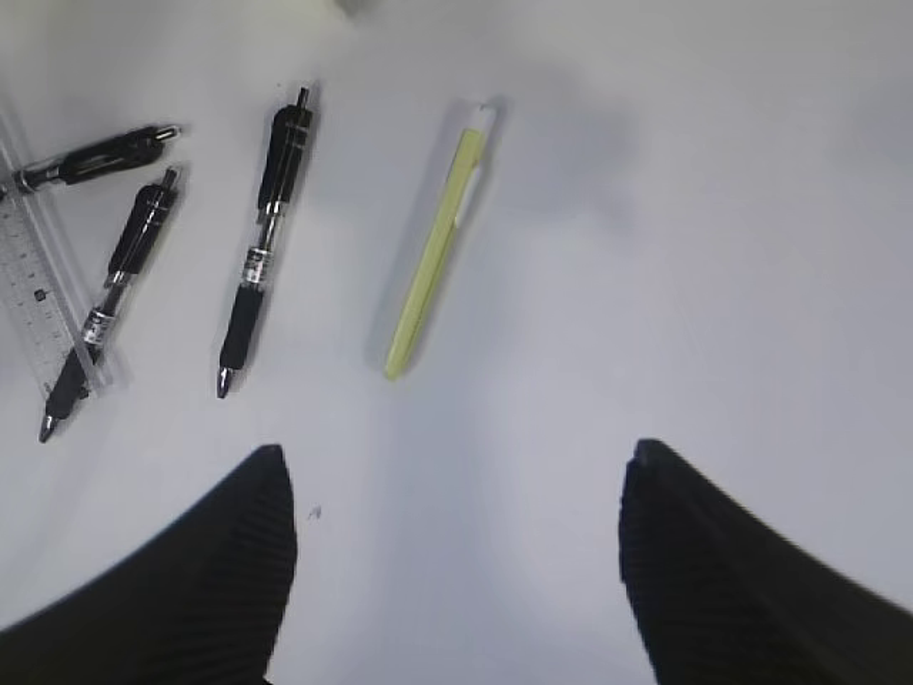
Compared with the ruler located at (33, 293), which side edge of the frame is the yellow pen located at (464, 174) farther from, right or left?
left
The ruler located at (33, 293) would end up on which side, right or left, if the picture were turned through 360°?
left
